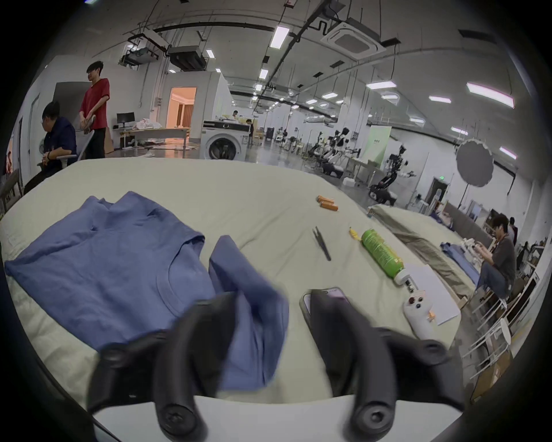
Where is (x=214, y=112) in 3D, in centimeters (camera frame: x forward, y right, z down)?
(540.2, -249.1, -445.0)

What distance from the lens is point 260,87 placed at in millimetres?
6201

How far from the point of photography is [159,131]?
1.460 meters

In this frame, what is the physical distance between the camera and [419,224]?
1.196 metres

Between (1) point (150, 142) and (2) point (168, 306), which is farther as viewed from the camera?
(1) point (150, 142)

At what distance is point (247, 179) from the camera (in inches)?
27.45

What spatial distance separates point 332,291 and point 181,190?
1.683 feet

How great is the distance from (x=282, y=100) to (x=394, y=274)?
8.496 meters

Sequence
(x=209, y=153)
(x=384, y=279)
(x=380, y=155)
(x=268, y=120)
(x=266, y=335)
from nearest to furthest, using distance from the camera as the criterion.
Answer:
1. (x=266, y=335)
2. (x=384, y=279)
3. (x=209, y=153)
4. (x=380, y=155)
5. (x=268, y=120)

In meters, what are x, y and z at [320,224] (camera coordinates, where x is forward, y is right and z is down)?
(0.474, 0.131, 0.009)

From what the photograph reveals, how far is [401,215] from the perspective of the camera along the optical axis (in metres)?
1.300

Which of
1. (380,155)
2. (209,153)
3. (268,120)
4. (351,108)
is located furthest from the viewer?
(268,120)

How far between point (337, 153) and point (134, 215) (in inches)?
201.02

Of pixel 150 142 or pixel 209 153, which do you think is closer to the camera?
pixel 209 153

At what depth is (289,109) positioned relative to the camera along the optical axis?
261.38 inches

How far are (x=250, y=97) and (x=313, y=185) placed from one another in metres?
8.255

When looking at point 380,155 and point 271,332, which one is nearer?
point 271,332

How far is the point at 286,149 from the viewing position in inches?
287.08

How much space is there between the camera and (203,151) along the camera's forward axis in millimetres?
1794

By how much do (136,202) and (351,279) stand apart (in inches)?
21.72

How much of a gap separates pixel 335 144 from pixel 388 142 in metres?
1.825

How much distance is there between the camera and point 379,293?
0.272 metres

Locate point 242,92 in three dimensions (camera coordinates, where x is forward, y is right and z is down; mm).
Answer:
(6266, -1624, -6286)
